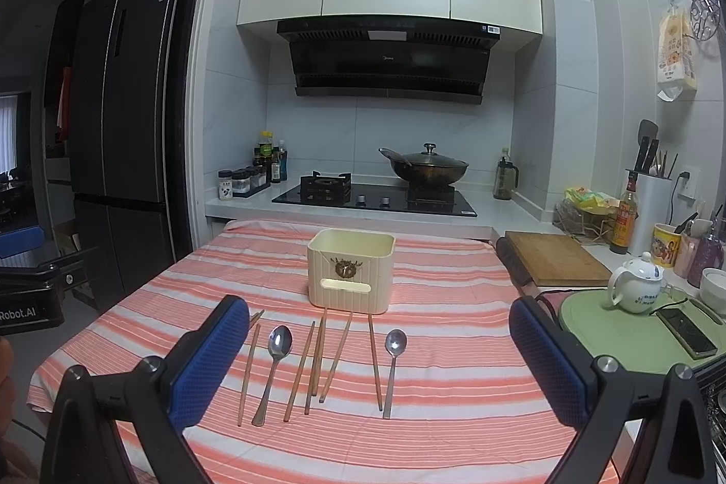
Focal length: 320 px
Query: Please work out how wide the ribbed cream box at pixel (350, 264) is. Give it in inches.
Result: Best guess: 6.2 inches.
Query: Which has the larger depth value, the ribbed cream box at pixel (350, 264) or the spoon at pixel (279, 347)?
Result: The ribbed cream box lies farther out.
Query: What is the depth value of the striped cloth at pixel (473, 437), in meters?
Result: I'd say 0.298 meters.
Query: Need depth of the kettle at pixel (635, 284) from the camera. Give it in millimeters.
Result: Looks like 404 millimeters.
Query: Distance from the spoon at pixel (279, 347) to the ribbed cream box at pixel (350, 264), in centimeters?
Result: Roughly 19.6 centimeters in a straight line.
